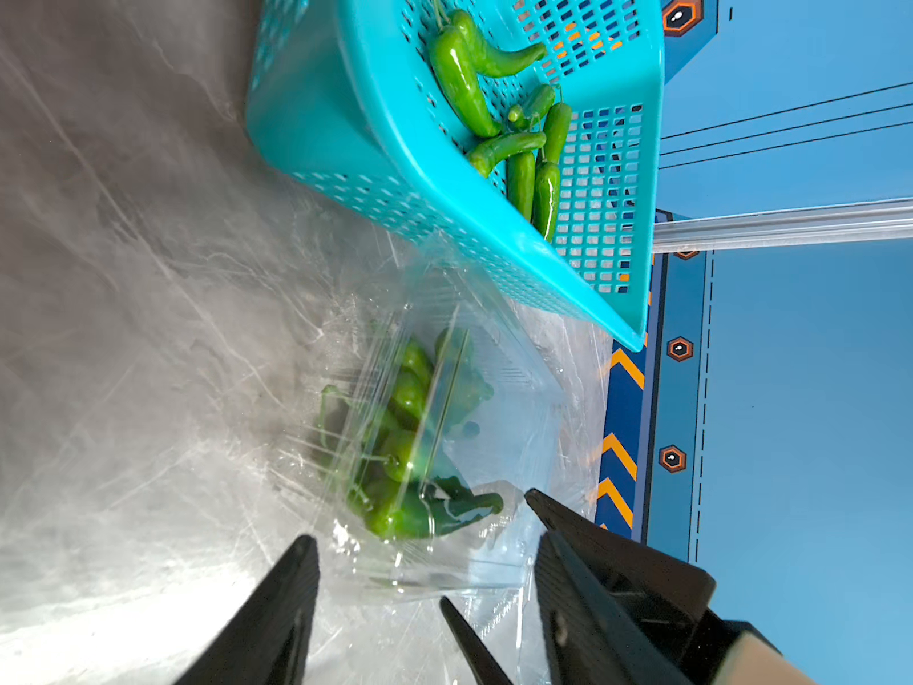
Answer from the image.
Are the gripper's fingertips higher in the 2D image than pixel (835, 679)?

Yes

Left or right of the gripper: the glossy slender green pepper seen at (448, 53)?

Right

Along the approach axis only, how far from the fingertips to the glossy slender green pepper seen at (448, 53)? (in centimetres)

Approx. 21.4 cm

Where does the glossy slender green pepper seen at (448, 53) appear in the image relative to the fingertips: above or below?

Above

